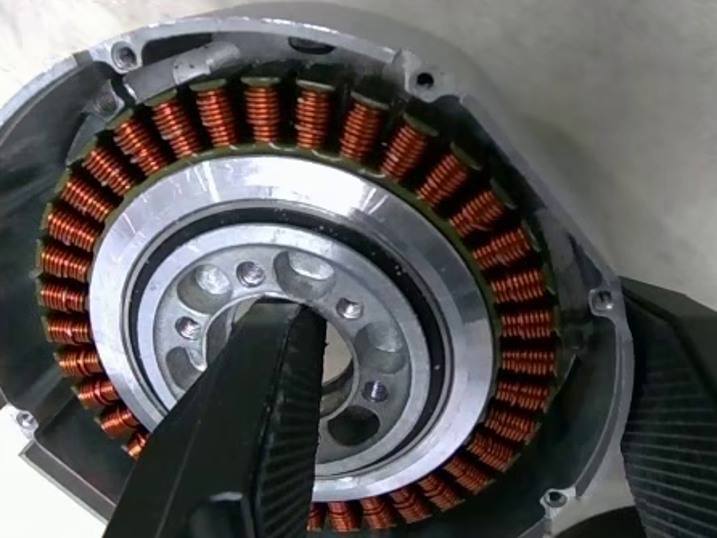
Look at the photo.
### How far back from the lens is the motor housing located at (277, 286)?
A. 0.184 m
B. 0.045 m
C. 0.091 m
C

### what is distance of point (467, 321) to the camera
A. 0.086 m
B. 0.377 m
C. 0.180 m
A

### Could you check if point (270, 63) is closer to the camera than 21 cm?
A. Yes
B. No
A

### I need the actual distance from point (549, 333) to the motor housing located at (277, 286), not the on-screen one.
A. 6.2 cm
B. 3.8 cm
B

